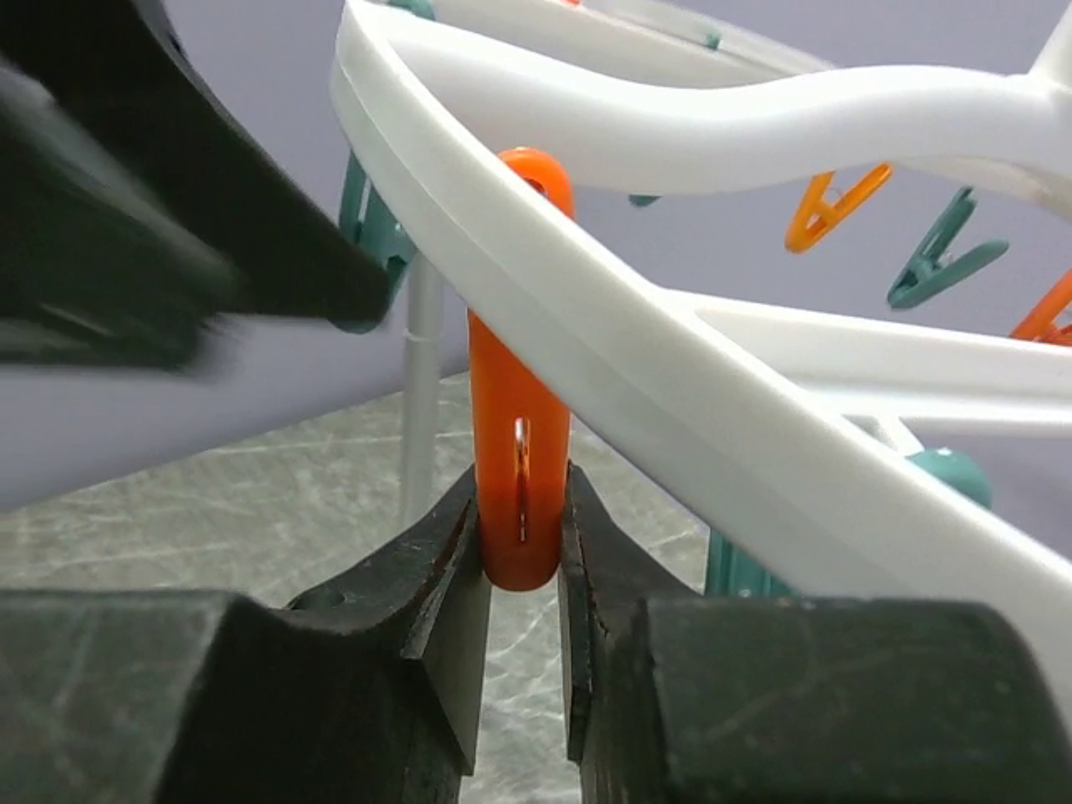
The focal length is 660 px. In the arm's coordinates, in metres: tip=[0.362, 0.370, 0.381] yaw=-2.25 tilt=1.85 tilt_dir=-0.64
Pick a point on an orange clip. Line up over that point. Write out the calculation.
Orange clip: at (520, 419)
Going straight down, the gripper lands: below the picture
Gap right in the picture ≈ -0.005 m
Gap up in the picture ≈ -0.031 m (measured parallel to the ground, though from here the point appears above the landing spot)
Picture right, in the arm's axes = (cos(yaw), sin(yaw)) = (cos(-2.25), sin(-2.25)) = (-0.628, -0.778)
Picture up, in the arm's axes = (-sin(yaw), cos(yaw)) = (0.778, -0.628)
Move = gap right · picture right + gap up · picture up = -0.005 · (-0.628, -0.778) + (-0.031) · (0.778, -0.628) = (-0.021, 0.023) m
Target = tip + move = (0.362, 0.370) + (-0.021, 0.023) = (0.341, 0.393) m
Length of the move = √((-0.021)² + 0.023²) = 0.031 m
Lined up to begin with (within 0.02 m)? 0.031 ≥ 0.02, so no
